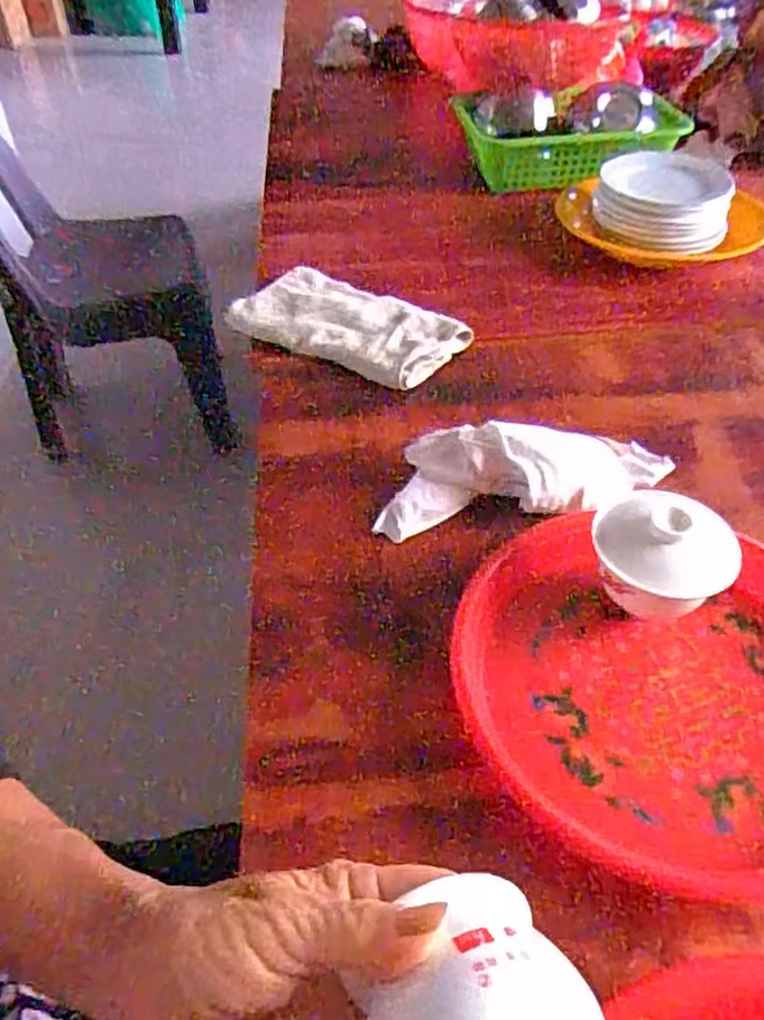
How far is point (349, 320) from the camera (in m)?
0.746
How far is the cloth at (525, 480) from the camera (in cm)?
56.6
